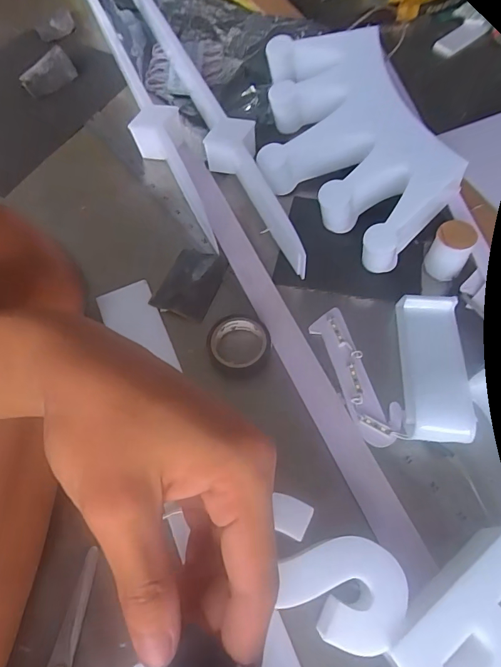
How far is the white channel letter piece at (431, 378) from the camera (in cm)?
33.6
